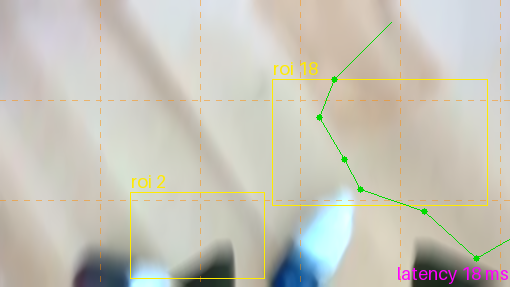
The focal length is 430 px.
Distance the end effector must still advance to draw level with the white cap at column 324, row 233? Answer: 4.0 centimeters
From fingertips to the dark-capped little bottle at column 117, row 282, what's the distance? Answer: 10.1 centimeters
